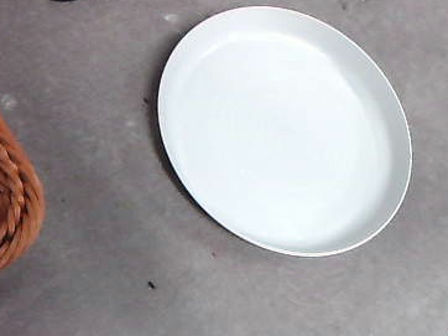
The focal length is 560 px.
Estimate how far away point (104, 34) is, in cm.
37.2
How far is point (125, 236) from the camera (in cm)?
33.7
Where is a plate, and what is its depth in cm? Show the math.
Location: (282, 123)
Edges: (180, 43), (390, 219)
Span in the image = √((390 − 180)² + (219 − 43)²) = 274 px
Real span ≈ 18.7 cm
Depth = focal length × real span / span in the image = 560 × 18.7 / 274 = 38.2 cm
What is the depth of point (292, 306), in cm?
36.6
